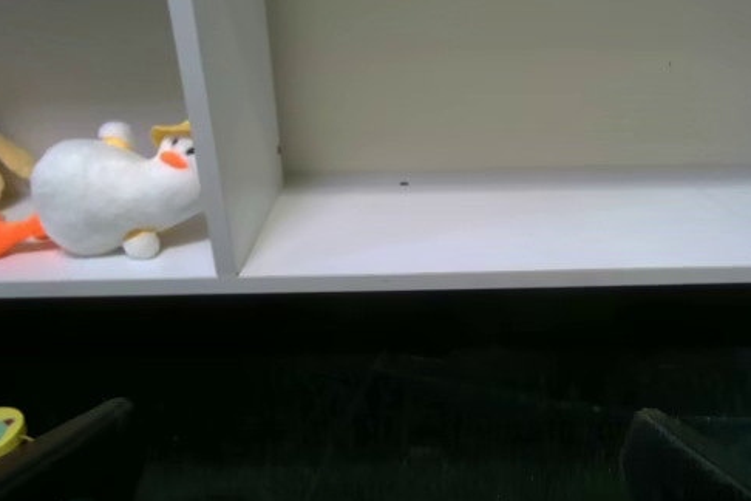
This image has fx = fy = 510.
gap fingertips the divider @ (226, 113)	9.9 inches.
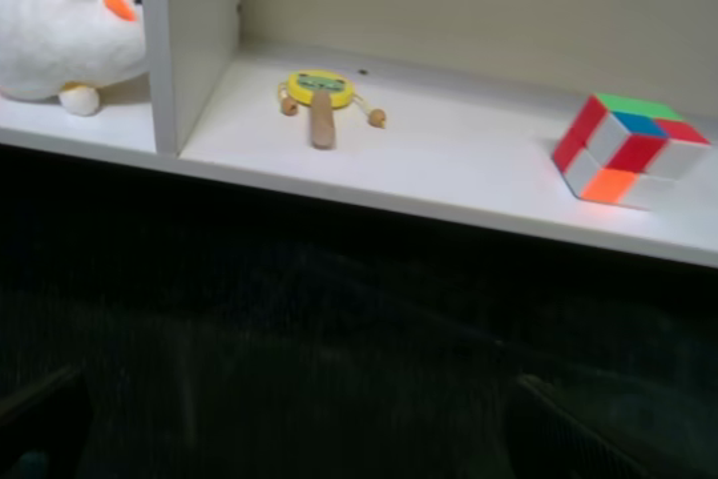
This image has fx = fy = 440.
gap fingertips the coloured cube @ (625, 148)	10.0 inches.
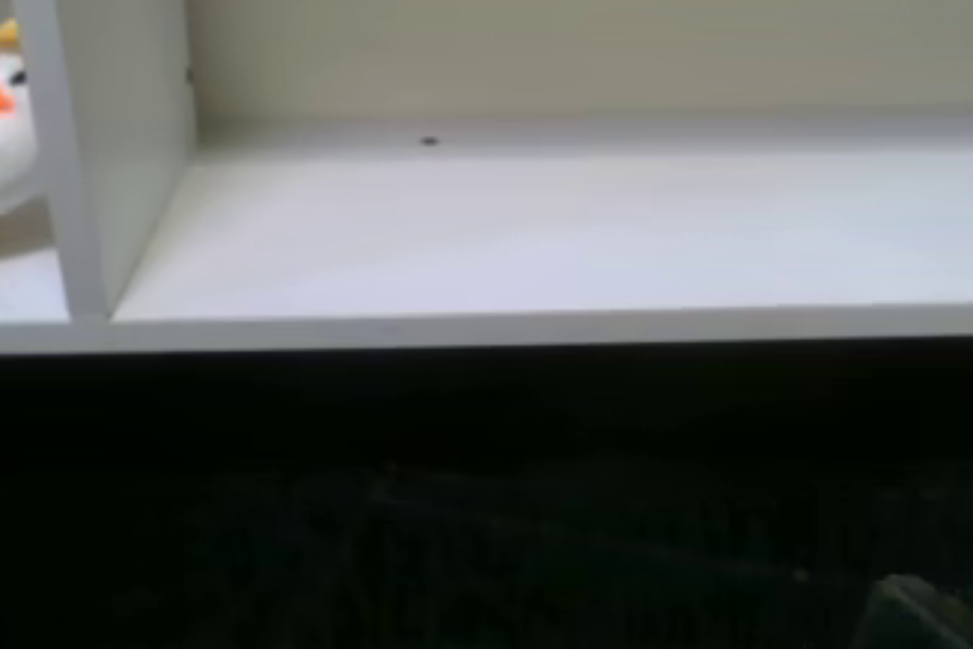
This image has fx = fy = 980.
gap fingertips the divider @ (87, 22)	9.8 inches.
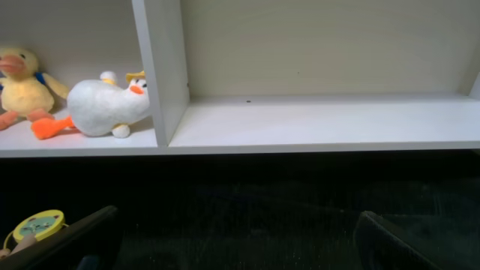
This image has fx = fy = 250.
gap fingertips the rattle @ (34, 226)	12.9 inches.
